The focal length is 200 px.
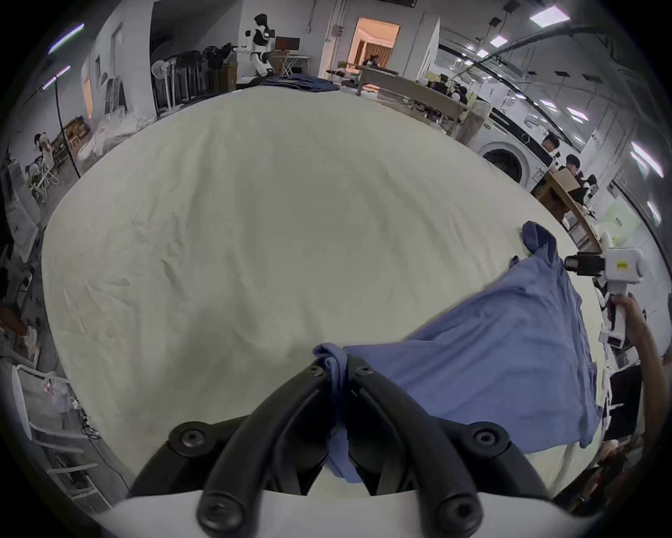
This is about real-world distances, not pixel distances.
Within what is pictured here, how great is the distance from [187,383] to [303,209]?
180 mm

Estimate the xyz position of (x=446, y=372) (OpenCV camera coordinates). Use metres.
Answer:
(0.093, 0.087, 0.137)

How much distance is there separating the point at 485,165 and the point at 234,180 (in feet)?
2.692

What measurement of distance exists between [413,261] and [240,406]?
0.614ft

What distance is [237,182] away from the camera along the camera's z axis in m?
0.195

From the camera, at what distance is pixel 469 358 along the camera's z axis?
145 millimetres

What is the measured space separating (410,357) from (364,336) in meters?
0.042

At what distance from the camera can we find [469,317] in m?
0.165

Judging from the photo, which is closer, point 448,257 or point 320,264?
point 320,264

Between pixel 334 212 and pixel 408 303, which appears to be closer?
pixel 408 303

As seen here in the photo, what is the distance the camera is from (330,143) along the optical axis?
28.2 cm

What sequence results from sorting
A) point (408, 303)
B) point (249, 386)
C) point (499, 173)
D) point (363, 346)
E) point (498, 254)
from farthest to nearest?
point (499, 173)
point (498, 254)
point (408, 303)
point (363, 346)
point (249, 386)

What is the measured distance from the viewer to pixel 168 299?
4.74 inches

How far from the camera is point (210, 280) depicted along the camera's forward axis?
13.8cm

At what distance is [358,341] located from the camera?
0.137 m

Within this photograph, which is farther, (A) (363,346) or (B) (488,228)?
(B) (488,228)

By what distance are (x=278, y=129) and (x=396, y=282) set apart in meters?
0.323

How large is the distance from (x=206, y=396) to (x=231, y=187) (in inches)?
7.83

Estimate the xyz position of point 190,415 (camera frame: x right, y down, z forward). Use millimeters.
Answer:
(-97, 97, 85)

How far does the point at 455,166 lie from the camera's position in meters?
0.386

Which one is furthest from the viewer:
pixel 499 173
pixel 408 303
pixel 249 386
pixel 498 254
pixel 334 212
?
pixel 499 173

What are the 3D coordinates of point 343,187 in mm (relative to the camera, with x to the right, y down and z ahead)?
(9, -97, 223)

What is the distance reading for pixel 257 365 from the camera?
0.381 ft
